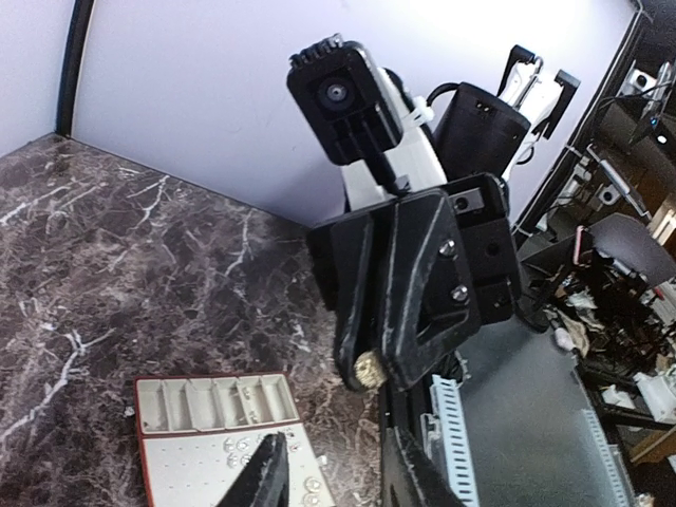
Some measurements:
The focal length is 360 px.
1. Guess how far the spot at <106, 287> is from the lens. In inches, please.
The depth is 14.6 inches.
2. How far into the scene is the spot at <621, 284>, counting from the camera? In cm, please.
Somewhere near 268.4 centimeters.
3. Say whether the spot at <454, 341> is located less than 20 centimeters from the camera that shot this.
yes
